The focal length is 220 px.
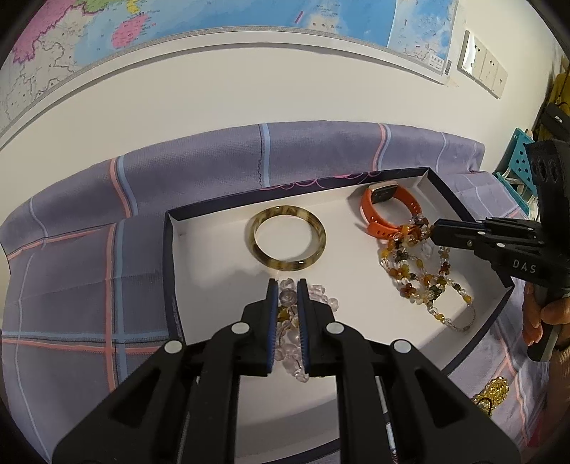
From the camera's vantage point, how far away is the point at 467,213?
19.0 cm

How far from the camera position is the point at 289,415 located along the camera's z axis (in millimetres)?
100

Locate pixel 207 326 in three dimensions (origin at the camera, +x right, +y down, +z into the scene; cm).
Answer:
(-5.3, 6.4, 13.1)

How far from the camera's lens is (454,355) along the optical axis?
0.399 feet

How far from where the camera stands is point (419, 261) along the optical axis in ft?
0.57

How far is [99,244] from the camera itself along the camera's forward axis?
0.15m

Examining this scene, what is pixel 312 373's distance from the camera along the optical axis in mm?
65

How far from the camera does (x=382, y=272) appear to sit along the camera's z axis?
0.553 feet

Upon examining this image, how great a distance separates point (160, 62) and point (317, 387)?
289 mm

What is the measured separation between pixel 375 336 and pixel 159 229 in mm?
198

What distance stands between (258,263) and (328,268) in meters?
0.05

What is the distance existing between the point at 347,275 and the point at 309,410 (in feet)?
0.35

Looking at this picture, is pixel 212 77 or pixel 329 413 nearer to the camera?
pixel 329 413

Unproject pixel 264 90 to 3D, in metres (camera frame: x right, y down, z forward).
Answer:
(-0.023, -0.146, 0.195)

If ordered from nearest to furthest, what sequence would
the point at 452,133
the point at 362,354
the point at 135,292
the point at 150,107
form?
1. the point at 362,354
2. the point at 135,292
3. the point at 150,107
4. the point at 452,133

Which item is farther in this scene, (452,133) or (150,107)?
(452,133)

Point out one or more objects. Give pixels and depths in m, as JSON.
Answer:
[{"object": "white tray", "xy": [214, 264], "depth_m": 0.160}]

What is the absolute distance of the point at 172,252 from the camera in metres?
0.14
